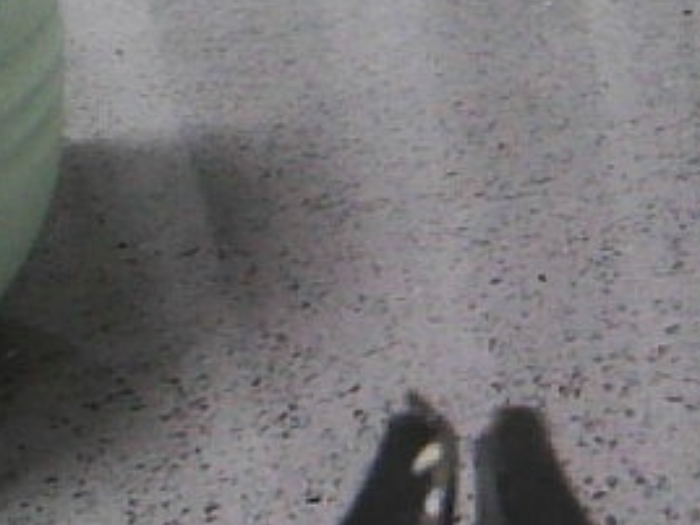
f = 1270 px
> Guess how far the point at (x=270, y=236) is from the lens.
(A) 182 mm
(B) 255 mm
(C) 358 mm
C
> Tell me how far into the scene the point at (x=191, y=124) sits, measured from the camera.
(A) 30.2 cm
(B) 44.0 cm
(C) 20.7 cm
B
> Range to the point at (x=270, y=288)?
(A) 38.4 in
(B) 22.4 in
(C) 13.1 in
C
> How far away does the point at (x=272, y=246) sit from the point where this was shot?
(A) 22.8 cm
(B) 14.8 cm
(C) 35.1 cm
C
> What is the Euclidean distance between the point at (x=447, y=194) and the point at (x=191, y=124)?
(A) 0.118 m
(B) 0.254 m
A
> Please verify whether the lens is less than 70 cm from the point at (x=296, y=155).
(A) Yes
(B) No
A
